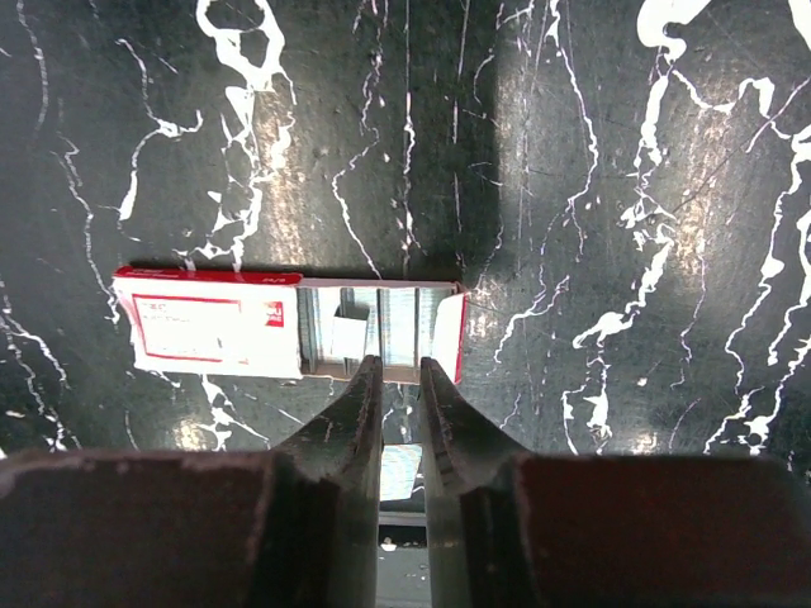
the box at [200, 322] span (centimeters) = 12.5
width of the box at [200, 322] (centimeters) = 4.0
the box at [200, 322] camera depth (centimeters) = 18.2
